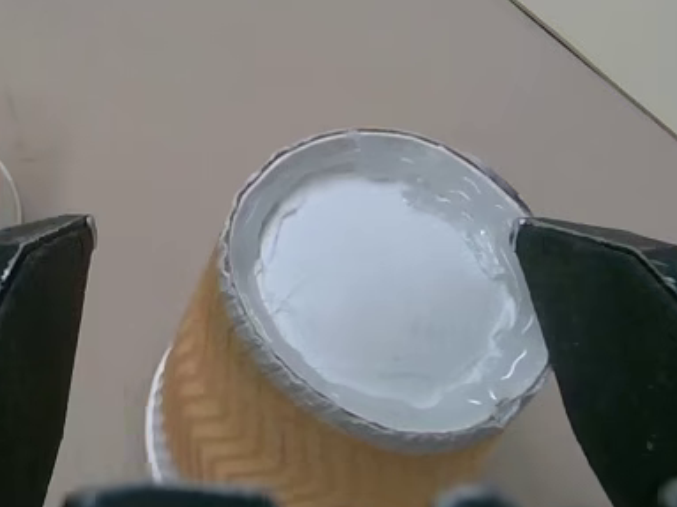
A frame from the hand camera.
Give the range difference of the point at [375, 53] relative to the point at [441, 212].
1) 13.5 centimeters
2) 8.1 centimeters
Answer: 1) 13.5 centimeters
Which is farther out, the point at [375, 22] or the point at [41, 458]?
1) the point at [375, 22]
2) the point at [41, 458]
Answer: 1) the point at [375, 22]
The point at [297, 287] or the point at [352, 36]: which one is nearer the camera?
1) the point at [297, 287]
2) the point at [352, 36]
Answer: 1) the point at [297, 287]
